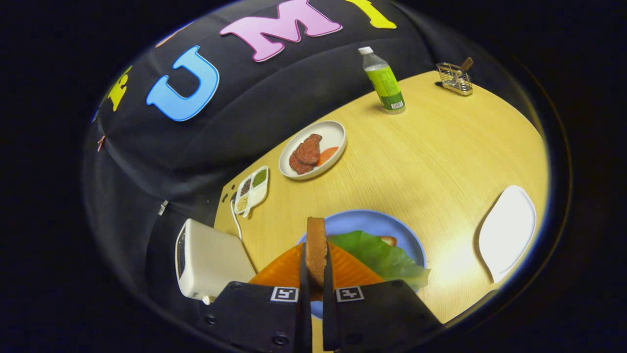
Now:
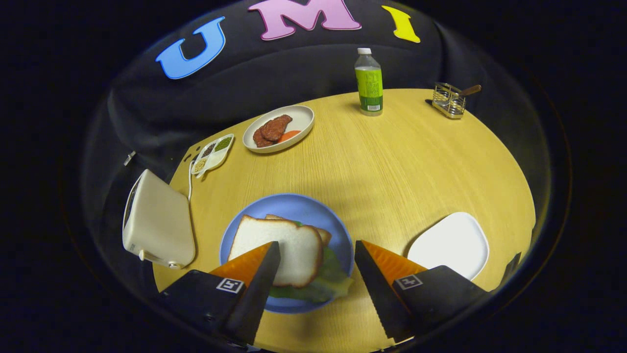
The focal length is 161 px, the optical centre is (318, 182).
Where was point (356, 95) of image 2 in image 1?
[374, 96]
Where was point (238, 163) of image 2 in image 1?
[283, 194]
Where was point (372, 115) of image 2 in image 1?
[397, 113]
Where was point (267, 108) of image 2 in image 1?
[291, 131]
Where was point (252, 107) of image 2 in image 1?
[274, 134]
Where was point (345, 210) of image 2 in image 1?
[409, 213]
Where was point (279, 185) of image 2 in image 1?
[336, 206]
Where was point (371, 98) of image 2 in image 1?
[391, 96]
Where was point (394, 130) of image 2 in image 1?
[425, 122]
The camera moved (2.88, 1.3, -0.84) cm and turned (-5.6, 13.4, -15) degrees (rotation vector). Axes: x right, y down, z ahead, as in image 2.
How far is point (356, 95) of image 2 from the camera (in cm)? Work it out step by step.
Same point in image 1: (374, 96)
Lens distortion: too large to triangulate
Depth by eye ~ 45.4 cm
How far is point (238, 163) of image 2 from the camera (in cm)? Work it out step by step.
Same point in image 1: (283, 194)
Lens distortion: too large to triangulate
Depth by eye ~ 37.3 cm
